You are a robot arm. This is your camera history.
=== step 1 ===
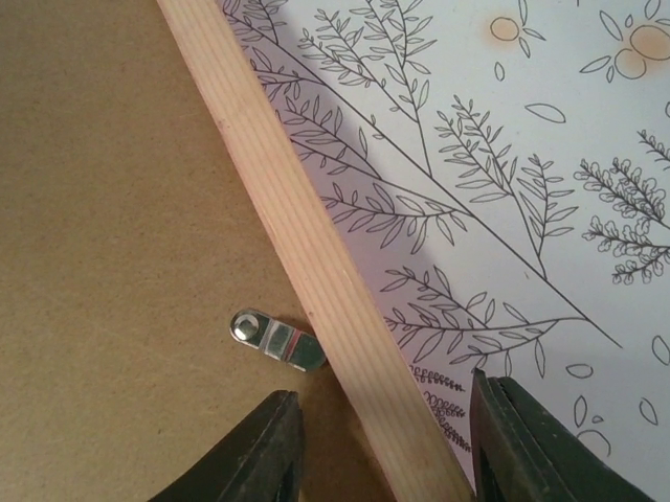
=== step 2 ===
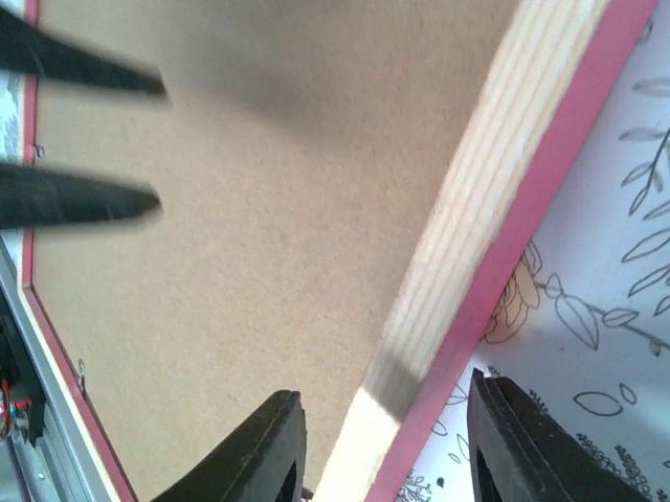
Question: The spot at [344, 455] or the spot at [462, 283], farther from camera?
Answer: the spot at [344, 455]

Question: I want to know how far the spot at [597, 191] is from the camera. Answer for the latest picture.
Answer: 8.1 centimeters

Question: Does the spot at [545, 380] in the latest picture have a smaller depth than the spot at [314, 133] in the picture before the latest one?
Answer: yes

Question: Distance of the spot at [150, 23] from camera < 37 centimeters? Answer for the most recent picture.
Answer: yes

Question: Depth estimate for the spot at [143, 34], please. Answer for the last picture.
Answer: 19.6 centimeters

